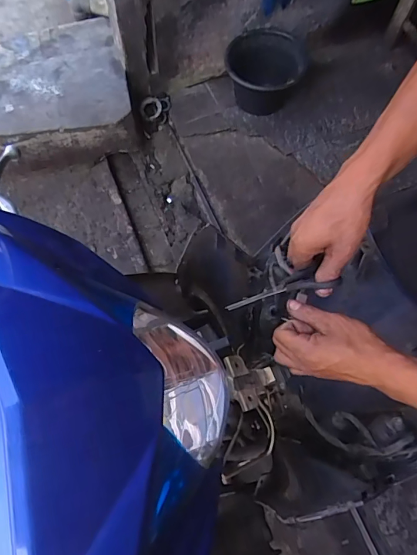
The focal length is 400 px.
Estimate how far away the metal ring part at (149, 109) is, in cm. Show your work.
Edges: (152, 96), (152, 121)
Real span ~ 9.8 cm
Apparent span = 121 - 96 = 25 px
Depth = focal length * real span / apparent span = 400 * 9.8 / 25 = 156.8 cm
